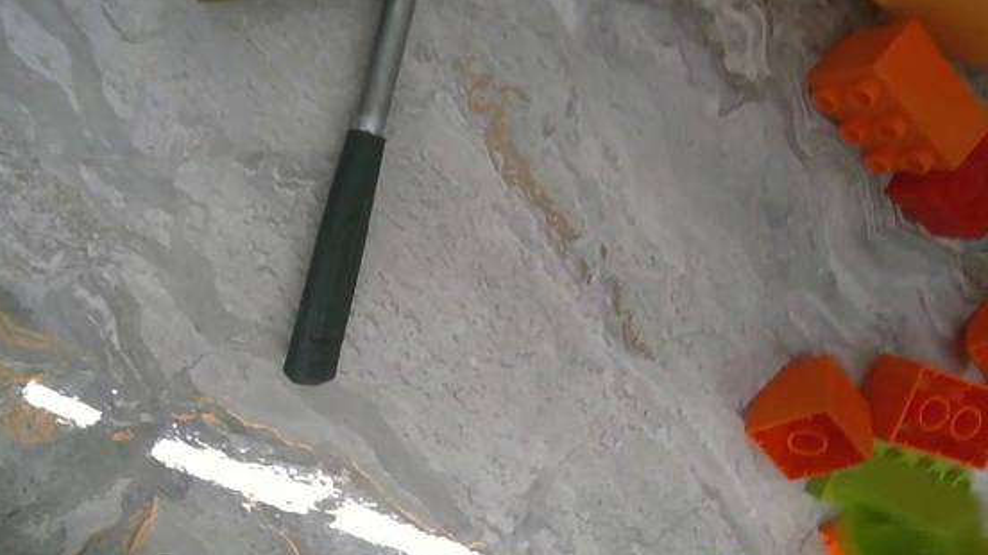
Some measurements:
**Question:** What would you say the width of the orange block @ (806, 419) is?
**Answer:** ~4.0 cm

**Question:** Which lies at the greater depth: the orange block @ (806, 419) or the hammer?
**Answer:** the orange block

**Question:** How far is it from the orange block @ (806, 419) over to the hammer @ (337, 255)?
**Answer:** ~17.8 cm

